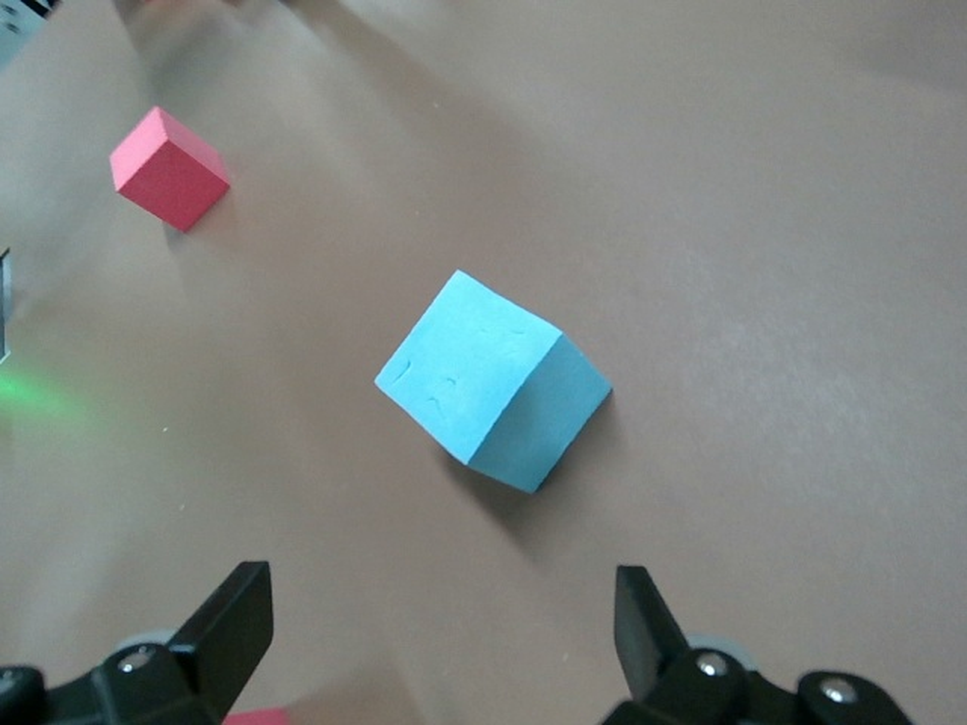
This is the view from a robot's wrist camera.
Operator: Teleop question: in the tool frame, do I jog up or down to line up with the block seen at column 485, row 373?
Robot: up
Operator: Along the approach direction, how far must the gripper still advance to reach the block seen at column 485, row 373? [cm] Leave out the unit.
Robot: 6.0
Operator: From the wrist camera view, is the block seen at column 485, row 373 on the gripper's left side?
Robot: No
